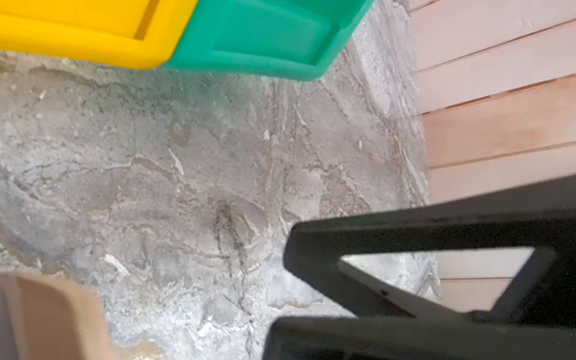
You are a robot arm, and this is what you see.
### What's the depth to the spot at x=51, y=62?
About 13.7 cm

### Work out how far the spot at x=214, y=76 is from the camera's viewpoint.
About 22.1 cm

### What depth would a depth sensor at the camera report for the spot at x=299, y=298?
About 26.9 cm

